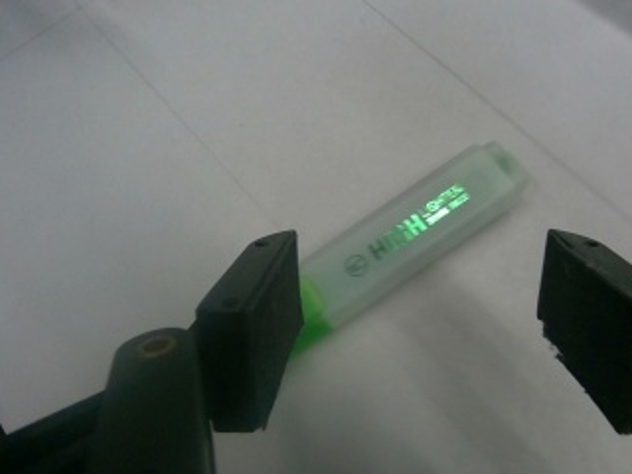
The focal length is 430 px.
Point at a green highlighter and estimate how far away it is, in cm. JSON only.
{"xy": [409, 237], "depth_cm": 14.1}
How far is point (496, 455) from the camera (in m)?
0.131
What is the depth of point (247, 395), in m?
0.069
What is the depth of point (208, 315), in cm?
6.7
